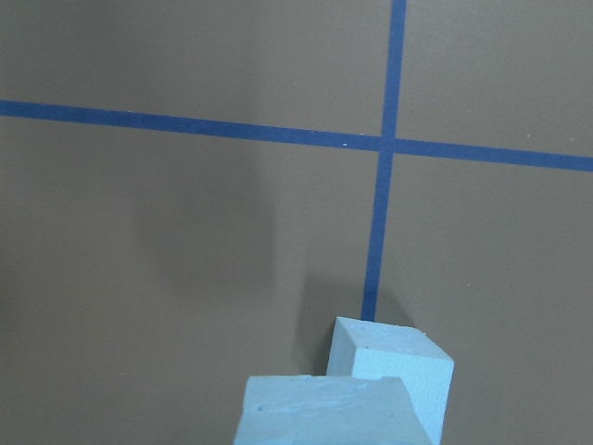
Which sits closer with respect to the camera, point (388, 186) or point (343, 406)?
point (343, 406)

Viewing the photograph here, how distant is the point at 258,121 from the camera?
287 millimetres

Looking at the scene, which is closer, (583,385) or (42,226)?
(42,226)

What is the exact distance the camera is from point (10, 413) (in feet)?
0.961

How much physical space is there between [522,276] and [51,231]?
326 mm

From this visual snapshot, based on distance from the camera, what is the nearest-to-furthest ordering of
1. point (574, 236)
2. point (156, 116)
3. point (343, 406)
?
point (343, 406), point (156, 116), point (574, 236)

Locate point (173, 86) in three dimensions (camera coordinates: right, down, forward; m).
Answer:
(-0.080, -0.090, 0.282)

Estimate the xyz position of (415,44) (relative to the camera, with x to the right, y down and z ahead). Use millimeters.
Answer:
(80, -120, 288)

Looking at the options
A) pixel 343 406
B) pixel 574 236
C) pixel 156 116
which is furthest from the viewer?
pixel 574 236

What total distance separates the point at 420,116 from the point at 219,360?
217 millimetres

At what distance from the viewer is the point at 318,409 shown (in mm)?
150

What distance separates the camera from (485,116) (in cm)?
29.5

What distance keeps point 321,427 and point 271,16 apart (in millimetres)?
248

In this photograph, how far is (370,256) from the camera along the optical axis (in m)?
0.299

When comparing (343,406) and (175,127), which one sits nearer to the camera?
(343,406)

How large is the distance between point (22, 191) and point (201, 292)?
0.441 ft

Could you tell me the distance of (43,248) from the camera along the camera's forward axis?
0.286 m

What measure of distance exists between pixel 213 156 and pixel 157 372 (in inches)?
6.03

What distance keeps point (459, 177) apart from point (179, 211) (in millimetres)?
193

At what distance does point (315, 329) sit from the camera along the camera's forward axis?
0.986ft

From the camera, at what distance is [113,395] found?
0.972ft

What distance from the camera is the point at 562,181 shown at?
30.2 centimetres

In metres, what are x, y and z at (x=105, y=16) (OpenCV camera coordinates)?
(-0.123, -0.134, 0.276)
